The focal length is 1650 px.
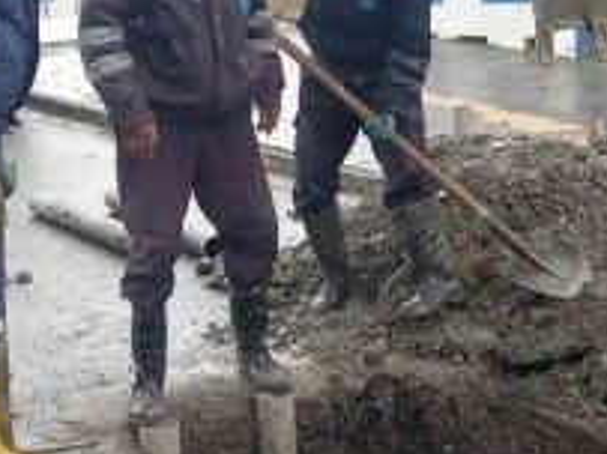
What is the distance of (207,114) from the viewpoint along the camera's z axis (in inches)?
188

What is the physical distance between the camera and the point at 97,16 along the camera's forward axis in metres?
4.63

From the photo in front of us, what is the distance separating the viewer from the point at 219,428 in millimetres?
4910

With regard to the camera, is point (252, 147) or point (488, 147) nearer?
point (252, 147)

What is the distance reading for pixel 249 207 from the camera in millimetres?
4965

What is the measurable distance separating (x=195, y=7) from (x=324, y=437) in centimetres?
138

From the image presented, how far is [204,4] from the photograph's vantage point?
4.70 metres

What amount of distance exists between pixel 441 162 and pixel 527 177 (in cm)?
39

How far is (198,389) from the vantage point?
16.7ft

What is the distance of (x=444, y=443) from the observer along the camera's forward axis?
5.05 metres

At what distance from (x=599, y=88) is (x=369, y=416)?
752cm

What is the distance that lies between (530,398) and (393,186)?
1.02 meters

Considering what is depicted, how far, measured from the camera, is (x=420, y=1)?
541 centimetres

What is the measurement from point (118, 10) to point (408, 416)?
1.52 m

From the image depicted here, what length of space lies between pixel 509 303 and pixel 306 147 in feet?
2.97

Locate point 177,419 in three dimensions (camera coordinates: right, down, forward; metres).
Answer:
(-0.35, 0.55, 4.84)

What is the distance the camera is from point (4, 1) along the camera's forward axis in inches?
159

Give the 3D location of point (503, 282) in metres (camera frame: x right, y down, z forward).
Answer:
(0.67, 0.19, 5.53)

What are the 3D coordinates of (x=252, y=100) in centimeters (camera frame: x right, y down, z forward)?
(-15, -37, 490)

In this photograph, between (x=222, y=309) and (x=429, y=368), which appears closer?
(x=429, y=368)
